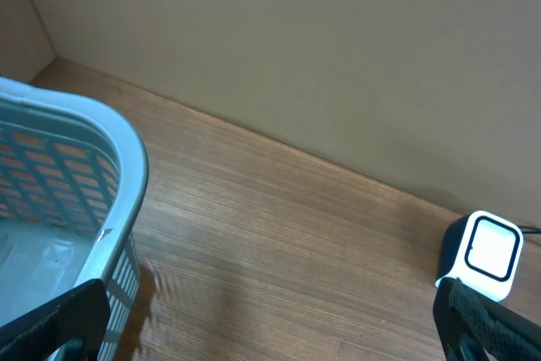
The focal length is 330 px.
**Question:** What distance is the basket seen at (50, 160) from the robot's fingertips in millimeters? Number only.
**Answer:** 293

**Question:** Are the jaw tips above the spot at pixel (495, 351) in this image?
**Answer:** yes

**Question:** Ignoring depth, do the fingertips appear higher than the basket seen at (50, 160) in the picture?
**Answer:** no

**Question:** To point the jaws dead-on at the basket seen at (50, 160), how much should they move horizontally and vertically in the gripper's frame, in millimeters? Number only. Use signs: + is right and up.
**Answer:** [-206, -42]

